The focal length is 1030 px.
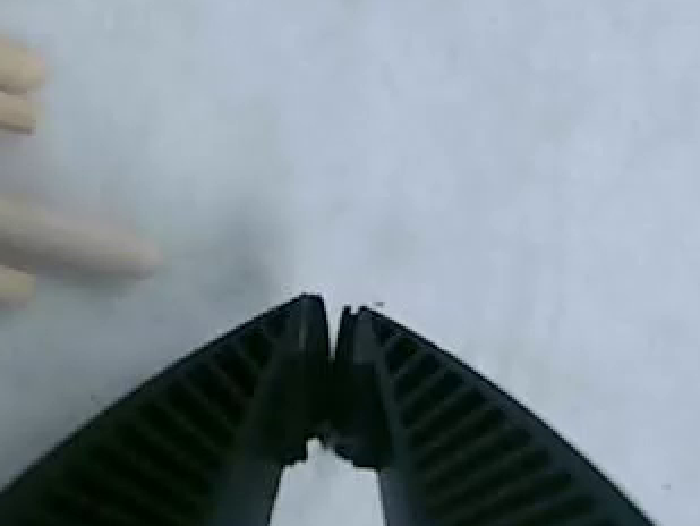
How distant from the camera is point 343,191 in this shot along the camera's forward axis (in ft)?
0.483

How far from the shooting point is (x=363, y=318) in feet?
0.412

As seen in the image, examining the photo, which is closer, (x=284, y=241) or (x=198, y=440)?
(x=198, y=440)

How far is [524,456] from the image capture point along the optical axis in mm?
101

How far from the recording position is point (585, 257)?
0.160m

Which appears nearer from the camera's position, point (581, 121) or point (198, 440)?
point (198, 440)

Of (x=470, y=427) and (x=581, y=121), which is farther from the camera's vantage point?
(x=581, y=121)

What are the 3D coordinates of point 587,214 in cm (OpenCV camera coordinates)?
(3.7, -0.8, 16.0)

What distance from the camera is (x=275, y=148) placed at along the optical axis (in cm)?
14.4

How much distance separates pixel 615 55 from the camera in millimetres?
159

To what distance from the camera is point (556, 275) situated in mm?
159

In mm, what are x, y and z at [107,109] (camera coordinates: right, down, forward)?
(-32, -20, 135)

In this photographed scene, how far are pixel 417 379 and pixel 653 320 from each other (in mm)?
67

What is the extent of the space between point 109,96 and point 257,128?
20mm

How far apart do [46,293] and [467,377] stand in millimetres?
57

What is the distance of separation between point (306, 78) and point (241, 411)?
53 millimetres

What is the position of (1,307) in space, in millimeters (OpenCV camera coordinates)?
(-45, 6, 134)

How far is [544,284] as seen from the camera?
0.158m

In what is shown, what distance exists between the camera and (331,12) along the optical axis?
0.145 meters

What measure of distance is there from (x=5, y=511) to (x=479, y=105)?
8.9 centimetres
